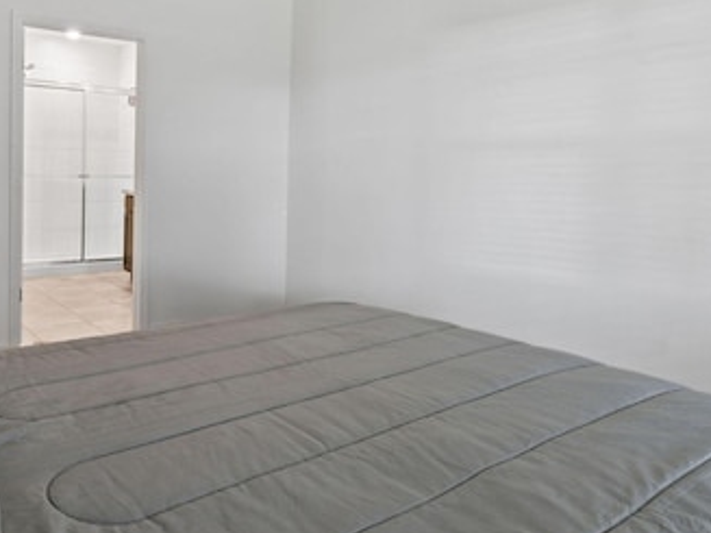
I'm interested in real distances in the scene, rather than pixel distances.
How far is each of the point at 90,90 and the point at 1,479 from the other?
6.18 metres

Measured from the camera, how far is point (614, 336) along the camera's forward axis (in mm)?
3130

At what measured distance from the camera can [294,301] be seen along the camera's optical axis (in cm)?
466

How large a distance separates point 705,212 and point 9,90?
11.5 ft

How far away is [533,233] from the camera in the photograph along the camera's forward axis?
10.9 feet

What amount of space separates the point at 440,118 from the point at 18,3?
2564mm

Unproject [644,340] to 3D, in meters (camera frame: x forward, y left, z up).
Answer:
(3.05, -1.24, -0.30)

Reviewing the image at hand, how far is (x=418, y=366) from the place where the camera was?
175 cm

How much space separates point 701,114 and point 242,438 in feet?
8.14

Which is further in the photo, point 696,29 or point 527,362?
point 696,29

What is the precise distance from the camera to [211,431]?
3.97 ft

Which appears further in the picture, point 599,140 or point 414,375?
point 599,140

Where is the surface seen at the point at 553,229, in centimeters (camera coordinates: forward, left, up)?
(326, -94, 21)

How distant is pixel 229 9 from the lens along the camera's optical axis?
4050mm

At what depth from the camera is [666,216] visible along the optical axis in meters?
2.92

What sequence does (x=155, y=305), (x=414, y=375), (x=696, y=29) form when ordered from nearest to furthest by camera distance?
(x=414, y=375) < (x=696, y=29) < (x=155, y=305)

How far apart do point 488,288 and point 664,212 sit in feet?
3.04

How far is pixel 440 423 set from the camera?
4.51 ft

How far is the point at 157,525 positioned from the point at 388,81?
3394 millimetres

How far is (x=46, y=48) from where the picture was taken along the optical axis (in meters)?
5.72

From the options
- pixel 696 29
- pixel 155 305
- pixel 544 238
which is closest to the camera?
pixel 696 29

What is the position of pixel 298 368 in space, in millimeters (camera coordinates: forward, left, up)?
(1637, 162, -263)

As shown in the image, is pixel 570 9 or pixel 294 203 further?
pixel 294 203
